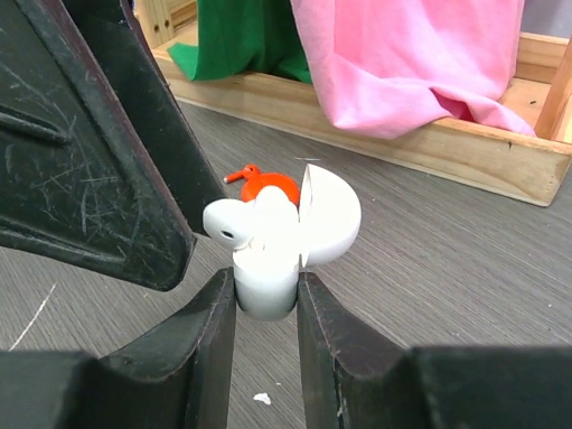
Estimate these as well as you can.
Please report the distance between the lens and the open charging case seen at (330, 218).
around 0.130 meters

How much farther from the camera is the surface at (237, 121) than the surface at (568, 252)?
around 0.153 meters

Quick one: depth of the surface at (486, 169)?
around 0.372 meters

